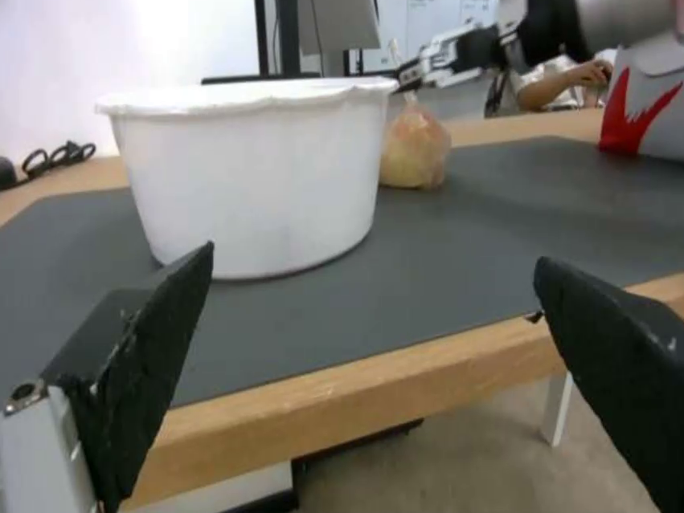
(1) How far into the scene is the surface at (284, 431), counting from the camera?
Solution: 19.7 centimetres
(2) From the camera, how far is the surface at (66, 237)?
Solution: 36.0 centimetres
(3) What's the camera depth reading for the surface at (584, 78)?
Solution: 173.0 centimetres
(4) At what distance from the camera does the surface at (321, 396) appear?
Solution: 19.8 centimetres
